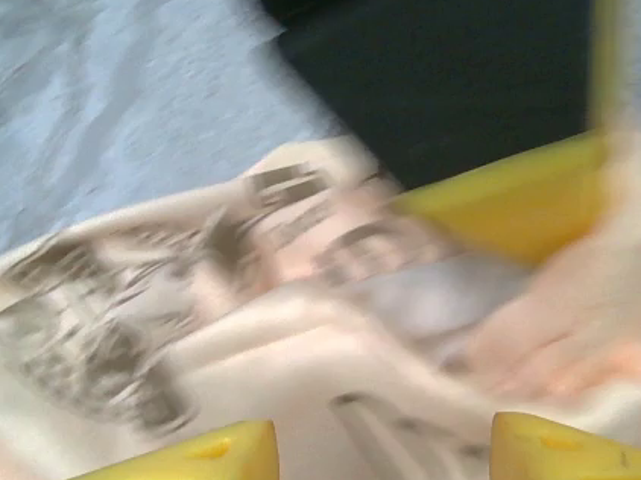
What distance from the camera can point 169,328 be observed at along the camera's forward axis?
0.609ft

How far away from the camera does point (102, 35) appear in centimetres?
28.4

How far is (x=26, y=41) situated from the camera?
0.279m

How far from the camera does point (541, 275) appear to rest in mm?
113

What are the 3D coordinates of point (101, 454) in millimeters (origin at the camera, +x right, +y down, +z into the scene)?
(-63, 63, 181)

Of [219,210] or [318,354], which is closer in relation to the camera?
[318,354]

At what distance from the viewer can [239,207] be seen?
211mm

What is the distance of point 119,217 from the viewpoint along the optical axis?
0.213 m

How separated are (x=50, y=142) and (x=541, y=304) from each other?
0.211m

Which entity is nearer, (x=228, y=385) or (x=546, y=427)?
(x=546, y=427)

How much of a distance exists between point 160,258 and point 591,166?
0.153 m

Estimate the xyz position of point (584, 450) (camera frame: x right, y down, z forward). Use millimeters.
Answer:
(34, 27, 75)

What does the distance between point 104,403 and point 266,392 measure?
0.264 feet

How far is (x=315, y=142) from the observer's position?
0.239m

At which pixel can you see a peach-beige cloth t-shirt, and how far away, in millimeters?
(271, 312), 130 millimeters

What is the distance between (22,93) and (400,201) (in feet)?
0.724

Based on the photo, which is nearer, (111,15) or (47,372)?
(47,372)

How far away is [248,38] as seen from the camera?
0.940 feet
